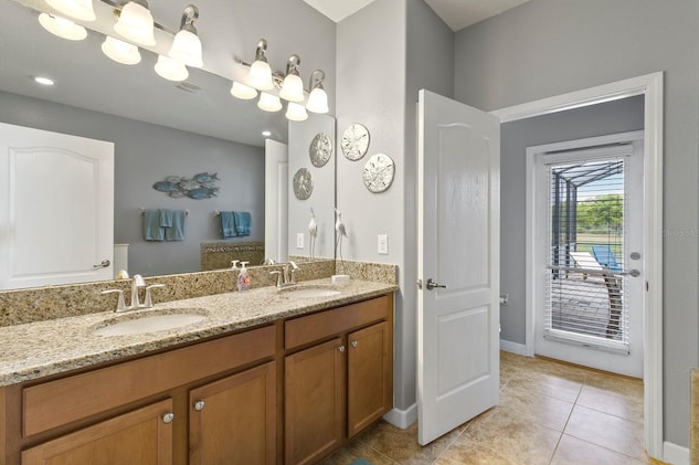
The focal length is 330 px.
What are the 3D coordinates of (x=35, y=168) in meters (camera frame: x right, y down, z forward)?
(-1.26, -0.26, 1.32)

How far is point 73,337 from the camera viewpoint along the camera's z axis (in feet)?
3.64

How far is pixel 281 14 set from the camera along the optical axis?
219cm

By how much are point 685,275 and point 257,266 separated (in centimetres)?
241

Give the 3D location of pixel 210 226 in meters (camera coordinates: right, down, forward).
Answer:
(-0.79, -0.03, 1.87)

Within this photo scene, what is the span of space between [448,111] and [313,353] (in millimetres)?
1656

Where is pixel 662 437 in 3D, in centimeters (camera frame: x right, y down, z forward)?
(175, 115, 184)

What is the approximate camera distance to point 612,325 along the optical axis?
9.76 feet

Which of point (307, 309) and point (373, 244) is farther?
point (373, 244)

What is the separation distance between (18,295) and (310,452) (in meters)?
1.42

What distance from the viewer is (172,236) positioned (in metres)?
1.71

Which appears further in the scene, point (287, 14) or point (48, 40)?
point (287, 14)

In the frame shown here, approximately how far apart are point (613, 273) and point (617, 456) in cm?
164

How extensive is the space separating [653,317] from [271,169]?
243 centimetres

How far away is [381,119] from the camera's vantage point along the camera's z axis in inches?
89.8

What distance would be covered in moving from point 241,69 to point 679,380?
3.04 meters

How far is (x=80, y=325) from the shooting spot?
125 cm

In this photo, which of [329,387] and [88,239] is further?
[329,387]

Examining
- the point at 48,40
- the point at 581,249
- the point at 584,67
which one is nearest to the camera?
the point at 48,40

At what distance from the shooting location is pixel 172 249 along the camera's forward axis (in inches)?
67.1

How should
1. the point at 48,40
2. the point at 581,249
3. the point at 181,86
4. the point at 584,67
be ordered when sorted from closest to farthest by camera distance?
the point at 48,40, the point at 181,86, the point at 584,67, the point at 581,249

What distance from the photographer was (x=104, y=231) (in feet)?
4.92

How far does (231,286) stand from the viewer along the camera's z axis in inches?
75.2
